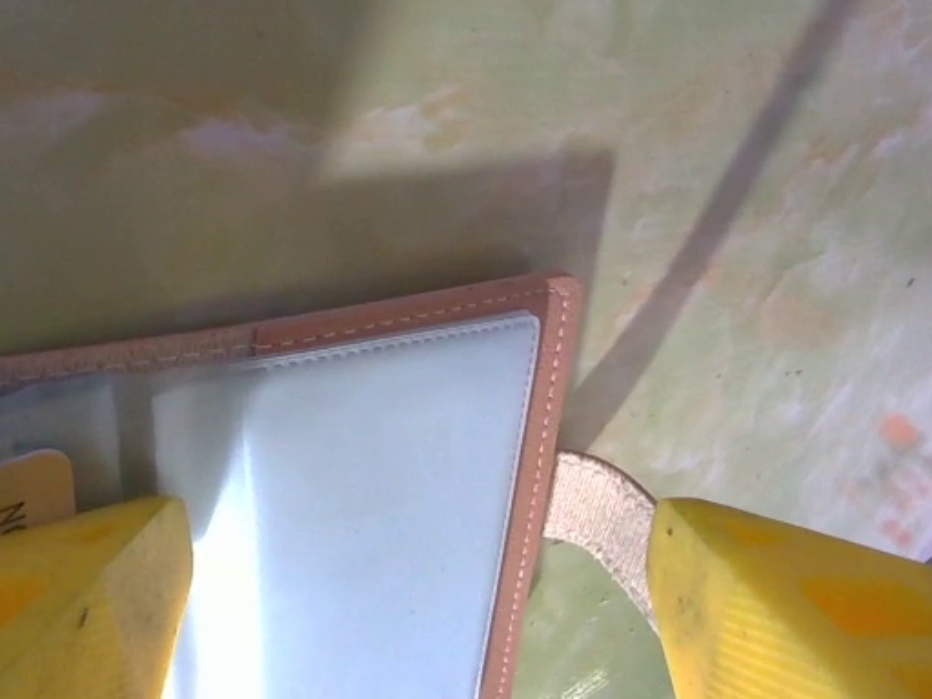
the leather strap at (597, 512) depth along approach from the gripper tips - 0.041 meters
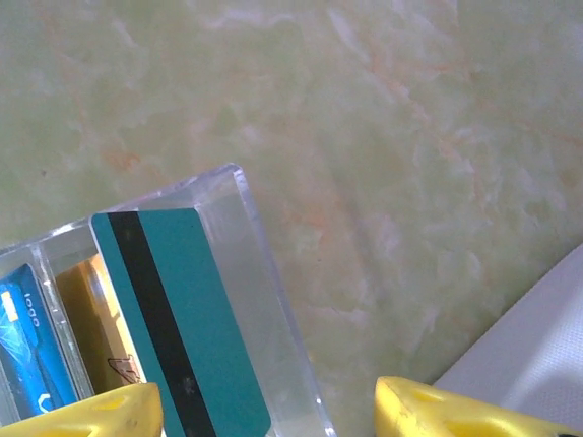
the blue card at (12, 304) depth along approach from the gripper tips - 0.047 meters
